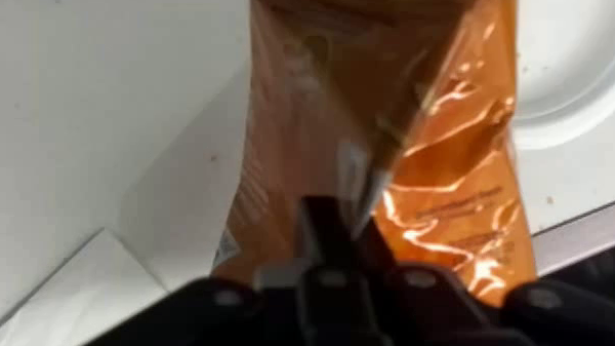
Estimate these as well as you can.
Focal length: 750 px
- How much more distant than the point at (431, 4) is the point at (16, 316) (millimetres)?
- 99 millimeters.
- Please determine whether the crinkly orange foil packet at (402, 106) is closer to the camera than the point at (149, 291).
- Yes.
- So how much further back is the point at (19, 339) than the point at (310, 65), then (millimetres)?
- 90 millimeters.
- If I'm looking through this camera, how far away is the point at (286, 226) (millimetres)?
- 176 millimeters.
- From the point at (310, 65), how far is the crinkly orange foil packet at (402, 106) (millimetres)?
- 23 millimeters.
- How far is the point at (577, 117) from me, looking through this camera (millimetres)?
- 318 millimeters.
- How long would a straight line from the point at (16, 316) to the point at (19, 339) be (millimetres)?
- 8 millimeters.
